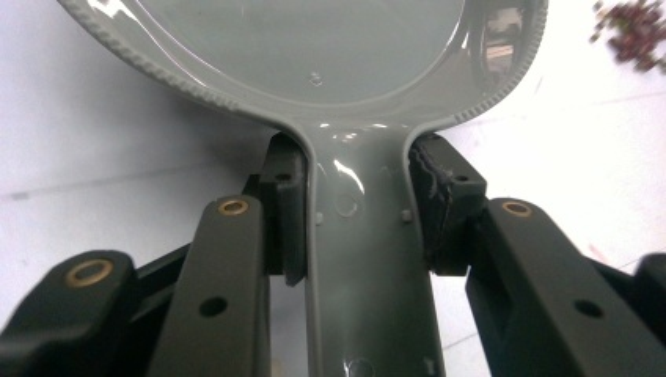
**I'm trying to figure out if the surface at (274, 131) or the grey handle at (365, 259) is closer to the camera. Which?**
The grey handle at (365, 259)

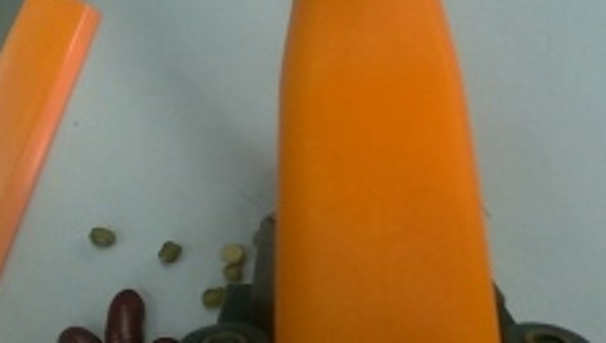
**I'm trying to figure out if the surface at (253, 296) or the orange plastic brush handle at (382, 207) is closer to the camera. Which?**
The orange plastic brush handle at (382, 207)

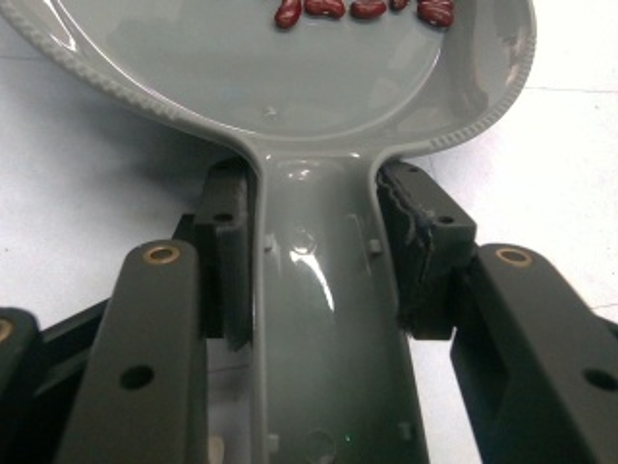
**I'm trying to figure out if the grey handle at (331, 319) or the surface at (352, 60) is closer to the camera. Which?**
The grey handle at (331, 319)

